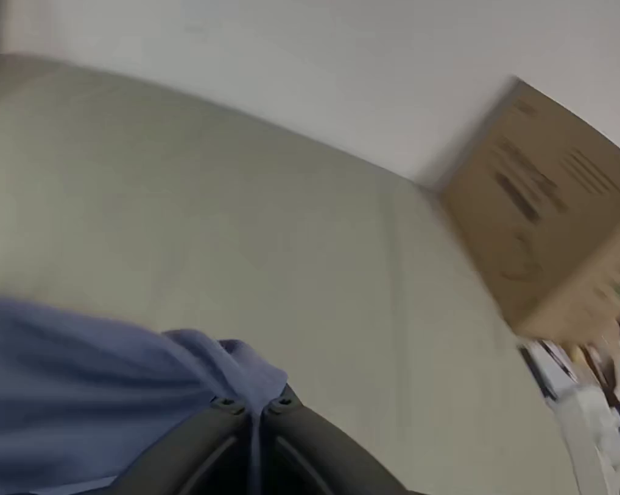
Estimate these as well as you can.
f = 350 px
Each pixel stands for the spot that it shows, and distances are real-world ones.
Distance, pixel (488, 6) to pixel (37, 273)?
118.1 centimeters
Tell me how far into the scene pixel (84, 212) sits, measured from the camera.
41.8 centimeters
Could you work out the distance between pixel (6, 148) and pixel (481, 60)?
119.1 centimeters
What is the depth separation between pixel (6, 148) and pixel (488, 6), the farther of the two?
33.3 centimeters
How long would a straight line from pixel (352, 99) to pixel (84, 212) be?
77.1 centimeters
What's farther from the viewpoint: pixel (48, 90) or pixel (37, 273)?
Pixel (48, 90)
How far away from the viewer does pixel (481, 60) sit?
86.2 centimeters
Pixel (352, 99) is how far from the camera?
92.4 centimeters
